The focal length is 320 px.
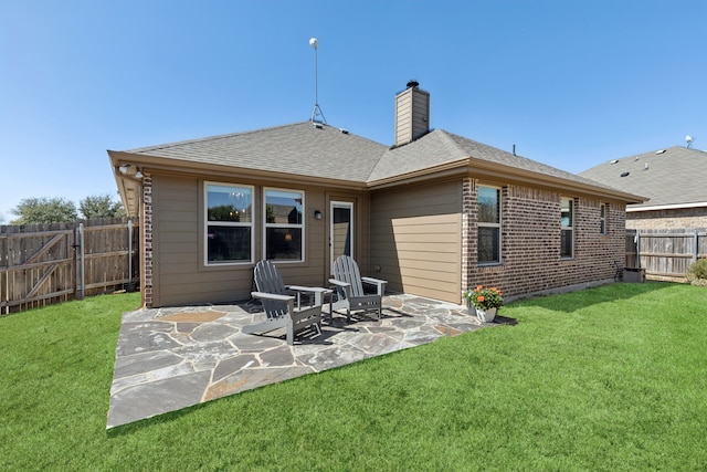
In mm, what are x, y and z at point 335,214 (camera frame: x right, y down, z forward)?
(-436, -502, 7570)

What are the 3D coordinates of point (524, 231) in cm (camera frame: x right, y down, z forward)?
(365, -9, 676)

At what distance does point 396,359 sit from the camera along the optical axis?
11.1 ft

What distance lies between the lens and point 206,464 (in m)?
1.84

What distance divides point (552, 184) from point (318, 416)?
684 cm

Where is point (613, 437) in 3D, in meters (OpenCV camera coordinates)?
(1.77, 1.36, 2.15)

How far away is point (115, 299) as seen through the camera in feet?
22.1

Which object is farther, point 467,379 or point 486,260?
point 486,260

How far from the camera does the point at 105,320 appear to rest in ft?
16.5

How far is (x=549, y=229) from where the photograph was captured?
729 cm

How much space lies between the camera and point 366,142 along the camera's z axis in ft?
34.2

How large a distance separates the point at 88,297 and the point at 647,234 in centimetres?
1602

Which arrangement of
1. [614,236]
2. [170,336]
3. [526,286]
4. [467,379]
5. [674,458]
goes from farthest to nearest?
[614,236] → [526,286] → [170,336] → [467,379] → [674,458]

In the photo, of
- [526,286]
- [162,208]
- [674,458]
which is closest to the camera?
[674,458]

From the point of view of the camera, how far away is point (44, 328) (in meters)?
4.57

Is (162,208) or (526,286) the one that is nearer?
(162,208)

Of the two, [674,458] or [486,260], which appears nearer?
[674,458]

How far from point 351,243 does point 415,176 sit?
8.10 feet

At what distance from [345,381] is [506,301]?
477cm

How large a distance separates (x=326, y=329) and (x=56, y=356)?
306 cm

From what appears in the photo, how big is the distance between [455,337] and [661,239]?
35.0 ft

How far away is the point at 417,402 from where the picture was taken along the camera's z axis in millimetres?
2551

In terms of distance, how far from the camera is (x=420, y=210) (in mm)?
6684
